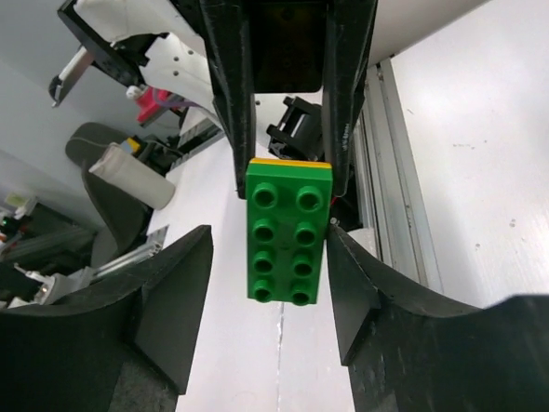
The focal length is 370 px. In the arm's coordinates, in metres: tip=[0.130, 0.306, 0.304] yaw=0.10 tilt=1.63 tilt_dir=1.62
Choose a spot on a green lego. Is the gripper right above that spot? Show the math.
Green lego: pixel (287, 192)
Spot straight below the gripper: (479, 396)
Gap right in the picture: about 0.022 m, after correcting for the viewing angle (in raw pixels, the point is left of the landing spot)
Gap up in the picture: about -0.001 m
Picture right, in the arm's axes = (cos(yaw), sin(yaw)) = (cos(0.10), sin(0.10)) = (0.995, 0.100)
Picture up, in the arm's axes = (-sin(yaw), cos(yaw)) = (-0.100, 0.995)
Move = gap right * picture right + gap up * picture up = 0.022 * (0.995, 0.100) + (-0.001) * (-0.100, 0.995) = (0.022, 0.001) m
Target = tip + move = (0.130, 0.306) + (0.022, 0.001) = (0.152, 0.307) m
Distance to move = sqrt(0.022^2 + 0.001^2) = 0.022 m
Lined up (within 0.02 m)? 0.022 >= 0.02, so no
